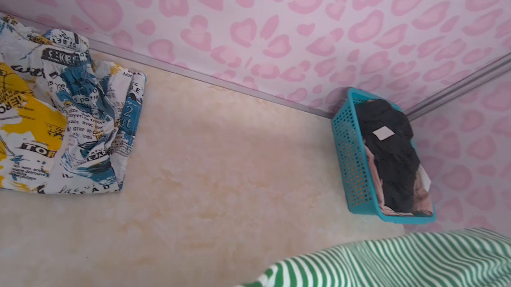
For the printed garment @ x=32, y=113 to get to the cloth @ x=329, y=285, it must be dragged across the image to the right.
For the printed garment @ x=32, y=113 to get to the teal basket @ x=357, y=179, it must be dragged across the image to the right.
direction to move the printed garment @ x=32, y=113 to reach the black garment @ x=396, y=159, left or right: right
the depth move for the teal basket @ x=357, y=179 to reach the cloth @ x=329, y=285, relative to the camera, is closer
Camera depth of the black garment @ x=396, y=159 relative to the printed garment @ x=32, y=113: farther.
